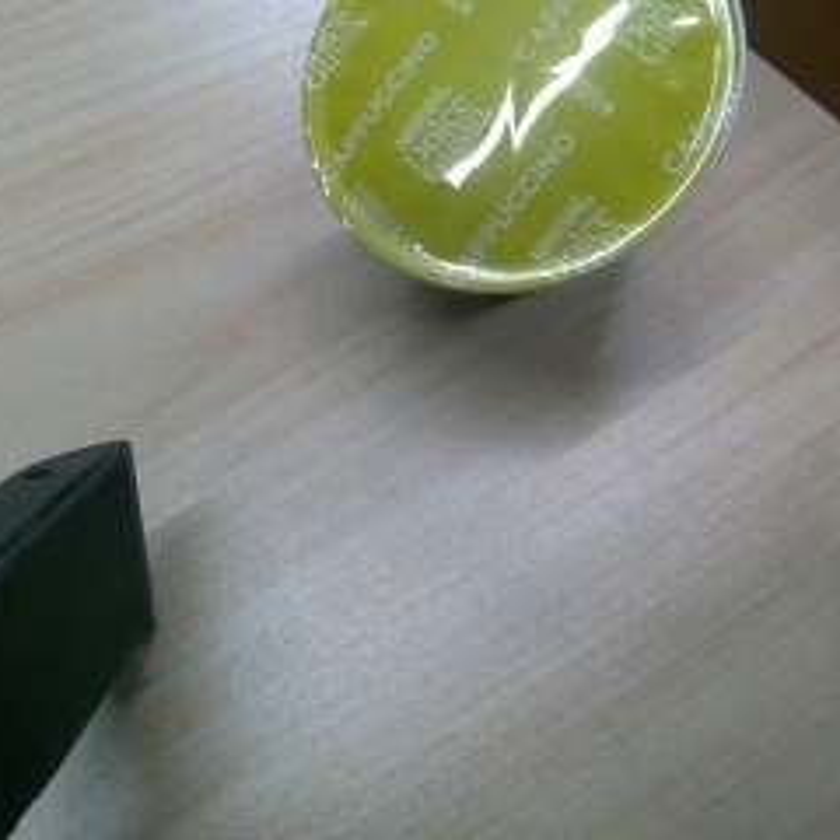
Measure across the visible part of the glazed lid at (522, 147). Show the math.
Physical span ≈ 5.1 cm
Opposite edges: (309, 147), (719, 147)
Span in pixels = 719 − 309 = 410 px
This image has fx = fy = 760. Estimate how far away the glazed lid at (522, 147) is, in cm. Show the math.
Depth = focal length × physical span / span in pixels = 760 × 5.1 / 410 = 9.5 cm
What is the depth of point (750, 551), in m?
0.104
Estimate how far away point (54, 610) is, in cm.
6.9
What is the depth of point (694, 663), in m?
0.097
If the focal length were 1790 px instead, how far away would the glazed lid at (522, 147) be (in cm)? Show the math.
Depth = focal length × physical span / span in pixels = 1790 × 5.1 / 410 = 22.3 cm
